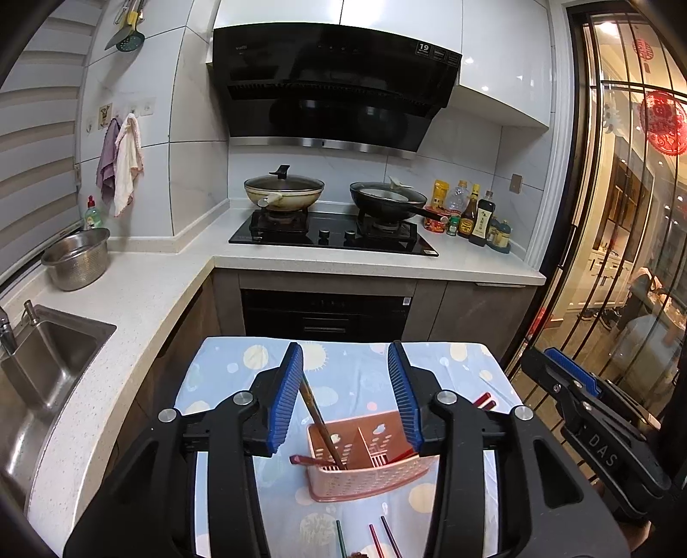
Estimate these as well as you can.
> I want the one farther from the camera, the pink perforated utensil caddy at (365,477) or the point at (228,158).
I'd go with the point at (228,158).
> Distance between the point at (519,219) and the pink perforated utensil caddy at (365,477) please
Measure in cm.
132.7 cm or so.
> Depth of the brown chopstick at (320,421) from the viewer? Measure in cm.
Looks like 23.9 cm.
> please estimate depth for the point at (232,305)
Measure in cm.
Roughly 86.1 cm.
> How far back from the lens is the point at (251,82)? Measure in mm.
732 mm from the camera.
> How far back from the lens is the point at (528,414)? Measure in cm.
It's 6.1 cm away.
